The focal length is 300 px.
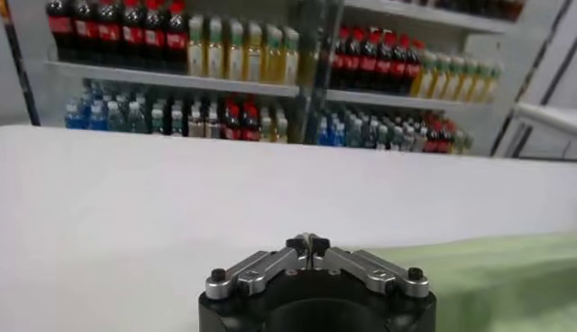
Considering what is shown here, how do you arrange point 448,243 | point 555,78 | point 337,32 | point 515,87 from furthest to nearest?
point 555,78 > point 515,87 > point 337,32 > point 448,243

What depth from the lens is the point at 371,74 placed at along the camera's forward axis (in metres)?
1.26

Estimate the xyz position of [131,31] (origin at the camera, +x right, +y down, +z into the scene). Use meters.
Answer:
(-0.543, -0.465, 1.002)

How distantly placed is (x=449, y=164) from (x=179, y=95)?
1151mm

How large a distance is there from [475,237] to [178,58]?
1.07 m

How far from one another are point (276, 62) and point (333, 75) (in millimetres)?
242

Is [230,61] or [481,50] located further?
[481,50]

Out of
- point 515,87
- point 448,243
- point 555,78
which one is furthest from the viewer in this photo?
point 555,78

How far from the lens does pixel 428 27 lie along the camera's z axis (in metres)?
1.52

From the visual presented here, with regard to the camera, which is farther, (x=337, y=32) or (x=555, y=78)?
(x=555, y=78)

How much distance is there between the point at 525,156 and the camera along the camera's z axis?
2.46m

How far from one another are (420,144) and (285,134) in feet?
2.22

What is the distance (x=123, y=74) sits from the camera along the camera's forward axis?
102.6cm

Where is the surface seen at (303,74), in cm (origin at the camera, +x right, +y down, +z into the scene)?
(5.2, -36.4, 115.9)

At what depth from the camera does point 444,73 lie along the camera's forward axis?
1313mm

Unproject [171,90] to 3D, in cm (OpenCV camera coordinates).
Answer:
(-53.3, -34.5, 132.9)

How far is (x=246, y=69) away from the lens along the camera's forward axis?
114.5 cm

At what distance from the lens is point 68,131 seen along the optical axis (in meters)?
0.46

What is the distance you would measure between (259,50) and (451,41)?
113.6cm

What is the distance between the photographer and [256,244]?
33.1cm

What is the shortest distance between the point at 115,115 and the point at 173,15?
427mm

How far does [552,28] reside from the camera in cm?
121.4

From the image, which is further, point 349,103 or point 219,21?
point 349,103
